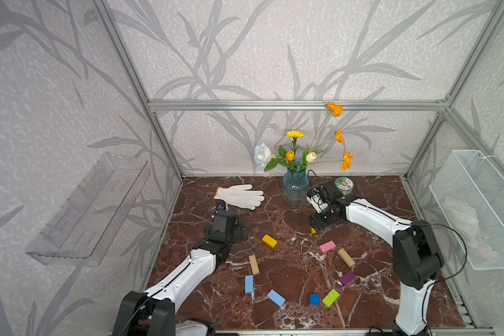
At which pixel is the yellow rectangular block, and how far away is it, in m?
(270, 242), 0.988 m
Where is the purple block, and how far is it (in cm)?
(346, 279), 89.4 cm
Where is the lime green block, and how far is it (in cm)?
(332, 296), 84.7 cm
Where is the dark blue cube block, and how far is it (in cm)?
(314, 298), 84.9 cm
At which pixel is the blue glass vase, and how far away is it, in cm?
(296, 184), 103.3 cm
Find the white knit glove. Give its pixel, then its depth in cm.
(243, 196), 114.6 cm
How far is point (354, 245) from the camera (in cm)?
98.4
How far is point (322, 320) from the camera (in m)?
0.805
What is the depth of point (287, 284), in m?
0.887
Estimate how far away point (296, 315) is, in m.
0.813
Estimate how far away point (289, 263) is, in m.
0.936
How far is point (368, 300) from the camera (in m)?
0.849
